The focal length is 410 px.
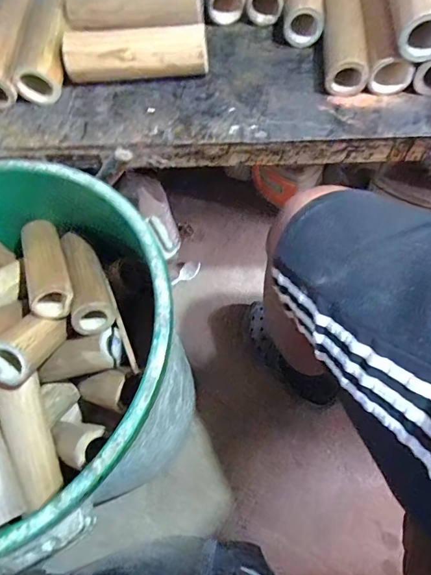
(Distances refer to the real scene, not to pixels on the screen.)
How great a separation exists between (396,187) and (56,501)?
81.1cm

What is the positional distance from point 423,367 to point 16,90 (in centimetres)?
56.6

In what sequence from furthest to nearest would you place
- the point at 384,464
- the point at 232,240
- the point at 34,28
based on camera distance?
the point at 232,240 → the point at 34,28 → the point at 384,464

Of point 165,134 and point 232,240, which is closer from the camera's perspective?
point 165,134

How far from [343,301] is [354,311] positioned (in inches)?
0.60

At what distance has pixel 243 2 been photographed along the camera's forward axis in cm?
56.9

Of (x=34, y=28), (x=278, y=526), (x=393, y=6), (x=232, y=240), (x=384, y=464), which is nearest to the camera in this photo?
(x=384, y=464)

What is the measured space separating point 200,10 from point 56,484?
2.046 feet

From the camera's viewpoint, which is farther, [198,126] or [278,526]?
[278,526]

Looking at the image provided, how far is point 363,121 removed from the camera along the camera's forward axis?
49.9 centimetres

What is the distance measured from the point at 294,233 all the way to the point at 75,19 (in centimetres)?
41.2

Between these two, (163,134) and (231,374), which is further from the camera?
(231,374)

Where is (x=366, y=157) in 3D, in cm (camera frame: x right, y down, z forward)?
(19.7, -16.9, 51.9)

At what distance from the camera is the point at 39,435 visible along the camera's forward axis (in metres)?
0.505

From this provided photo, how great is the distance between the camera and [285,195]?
1000 millimetres

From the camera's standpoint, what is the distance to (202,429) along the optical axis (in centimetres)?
87.9

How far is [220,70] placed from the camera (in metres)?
0.545

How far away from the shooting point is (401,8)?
46.0 centimetres

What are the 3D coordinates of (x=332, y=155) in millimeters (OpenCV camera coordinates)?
(151, -171, 518)

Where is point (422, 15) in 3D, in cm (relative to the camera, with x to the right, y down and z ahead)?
(22.1, -28.9, 42.0)

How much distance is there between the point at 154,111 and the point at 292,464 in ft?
2.345

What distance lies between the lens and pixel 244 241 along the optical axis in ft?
3.522

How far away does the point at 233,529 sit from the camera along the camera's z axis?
809 mm
